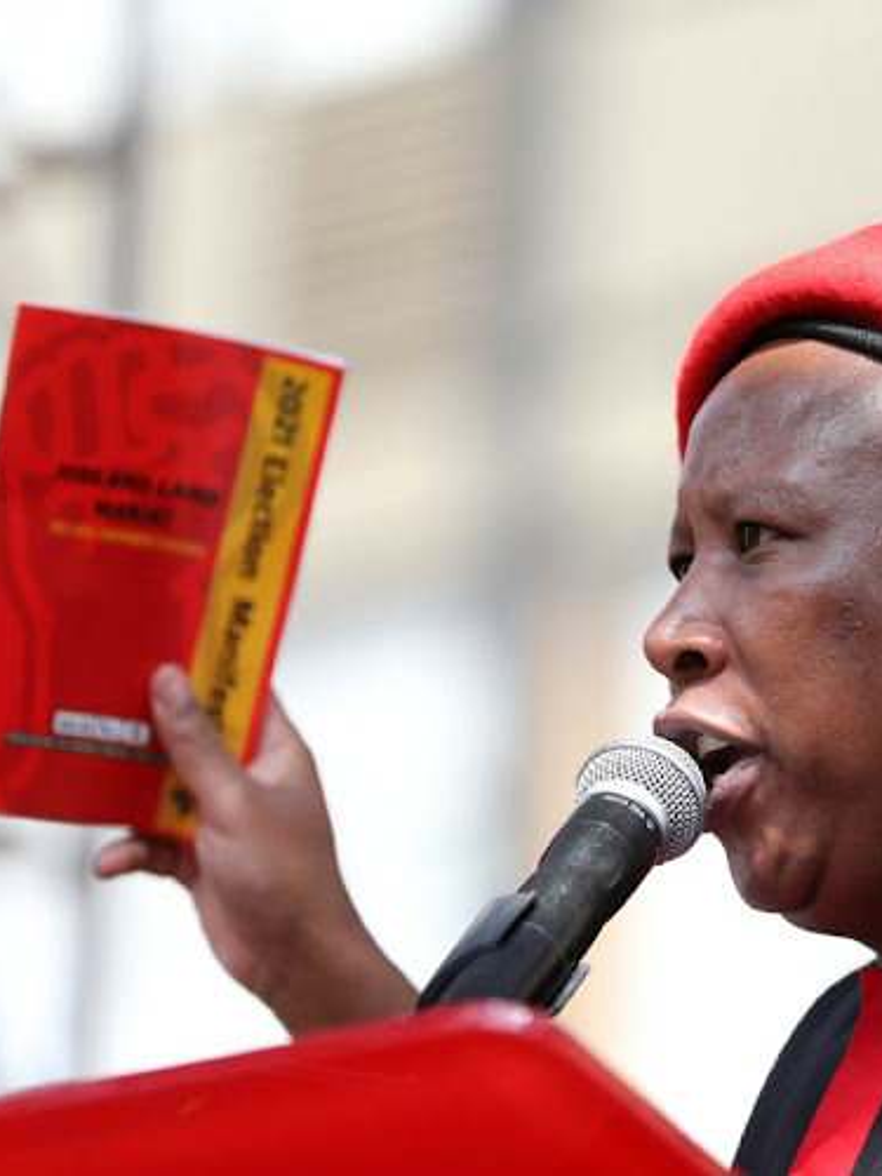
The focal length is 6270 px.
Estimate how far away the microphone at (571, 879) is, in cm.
229.2
